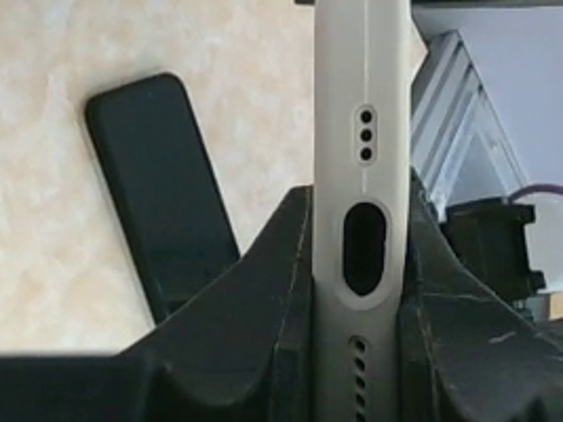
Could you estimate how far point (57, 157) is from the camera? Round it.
Around 45 centimetres.
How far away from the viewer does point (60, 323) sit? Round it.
Around 45 centimetres.
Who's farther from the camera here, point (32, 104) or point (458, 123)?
Point (458, 123).
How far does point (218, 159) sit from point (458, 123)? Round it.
Around 38 centimetres.
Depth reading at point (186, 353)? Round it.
Around 8 centimetres.
